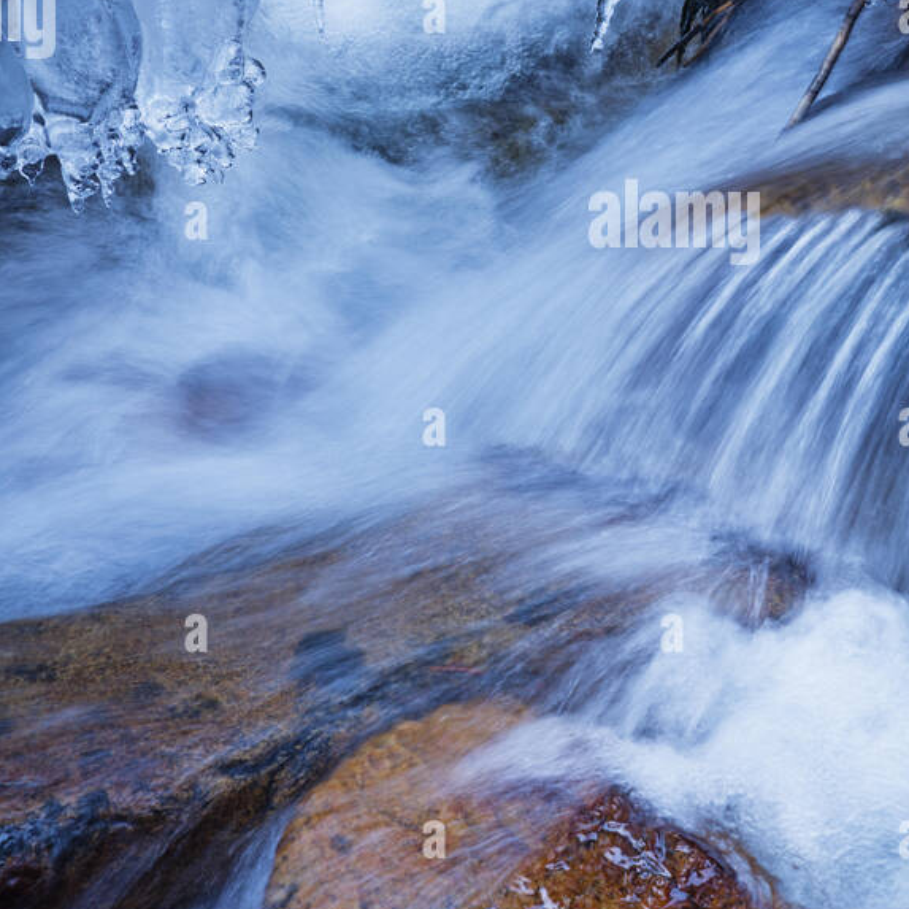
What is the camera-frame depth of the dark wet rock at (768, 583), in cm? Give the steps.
Opposite edges: (711, 588), (811, 588)
Physical size across the line of sight ≈ 24.0 cm
Apparent size = 811 − 711 = 100 px
Focal length ≈ 1640 px
Distance from the camera = focal length × physical size / apparent size = 1640 × 24.0 / 100 = 393.6 cm
